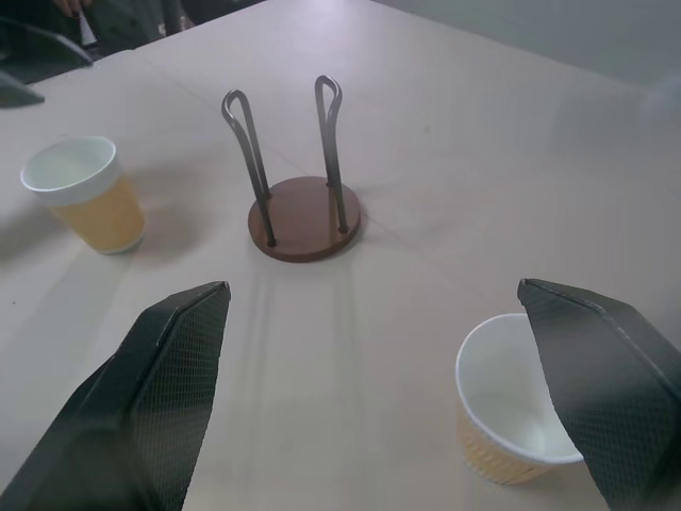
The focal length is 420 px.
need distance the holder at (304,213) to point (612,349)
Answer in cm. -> 33.2 centimeters
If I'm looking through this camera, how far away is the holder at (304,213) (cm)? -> 38.9 centimeters
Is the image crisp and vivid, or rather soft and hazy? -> Soft and hazy
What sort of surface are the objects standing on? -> A smooth, pale tabletop
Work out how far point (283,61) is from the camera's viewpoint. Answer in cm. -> 62.3 centimeters
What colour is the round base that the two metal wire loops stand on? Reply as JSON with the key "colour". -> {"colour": "brown"}
